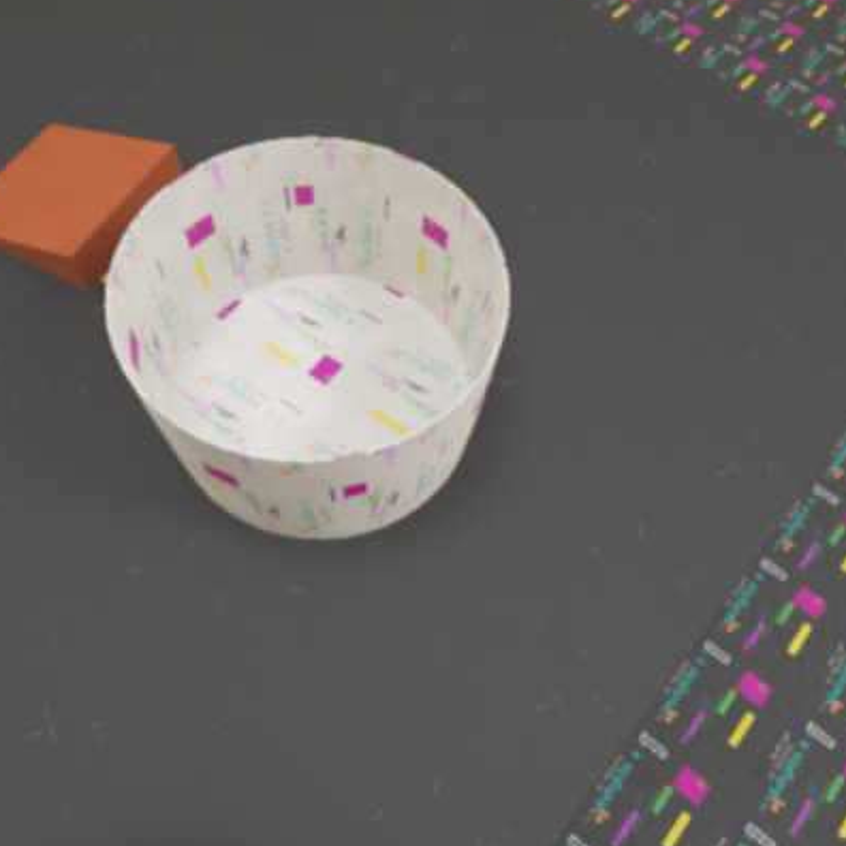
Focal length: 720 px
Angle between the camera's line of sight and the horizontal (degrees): 62
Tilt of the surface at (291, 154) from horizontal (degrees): 90
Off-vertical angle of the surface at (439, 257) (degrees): 2
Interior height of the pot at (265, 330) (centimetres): 13.3
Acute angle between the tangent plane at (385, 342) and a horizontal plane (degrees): 0
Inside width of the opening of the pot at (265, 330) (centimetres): 23.6
